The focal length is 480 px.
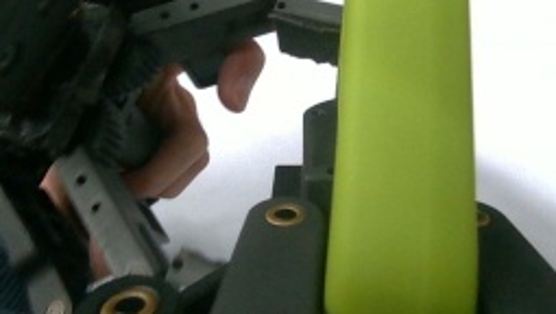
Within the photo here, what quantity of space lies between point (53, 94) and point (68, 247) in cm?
4.5

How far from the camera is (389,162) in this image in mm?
62

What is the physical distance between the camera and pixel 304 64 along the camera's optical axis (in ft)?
1.525

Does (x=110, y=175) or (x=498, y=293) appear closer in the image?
(x=498, y=293)

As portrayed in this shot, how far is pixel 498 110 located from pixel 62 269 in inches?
11.50

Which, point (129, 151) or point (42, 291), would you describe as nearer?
point (42, 291)

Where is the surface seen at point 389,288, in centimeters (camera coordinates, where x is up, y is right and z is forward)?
(-1.6, 1.4, 5.9)

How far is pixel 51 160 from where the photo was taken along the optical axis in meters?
0.150

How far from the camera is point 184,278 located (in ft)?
0.413

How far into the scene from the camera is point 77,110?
14.6 centimetres

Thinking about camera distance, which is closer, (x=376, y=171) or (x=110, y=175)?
(x=376, y=171)

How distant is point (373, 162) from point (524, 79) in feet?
1.044

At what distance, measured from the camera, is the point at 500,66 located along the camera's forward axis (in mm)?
347

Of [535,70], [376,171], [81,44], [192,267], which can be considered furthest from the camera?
[535,70]

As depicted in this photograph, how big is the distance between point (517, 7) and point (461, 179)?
0.388 metres

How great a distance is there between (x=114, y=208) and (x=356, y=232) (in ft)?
0.300

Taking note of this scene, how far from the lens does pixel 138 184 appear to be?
20.3cm

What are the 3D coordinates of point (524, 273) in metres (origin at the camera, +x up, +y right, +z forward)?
(-0.016, 0.034, 0.066)

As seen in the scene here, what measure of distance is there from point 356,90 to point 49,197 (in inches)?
4.62

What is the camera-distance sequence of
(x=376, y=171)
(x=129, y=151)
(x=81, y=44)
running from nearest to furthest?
(x=376, y=171) < (x=81, y=44) < (x=129, y=151)

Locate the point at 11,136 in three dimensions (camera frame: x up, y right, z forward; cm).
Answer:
(0.6, -7.8, 14.3)

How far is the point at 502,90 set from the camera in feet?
1.089

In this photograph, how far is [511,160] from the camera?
0.294 m
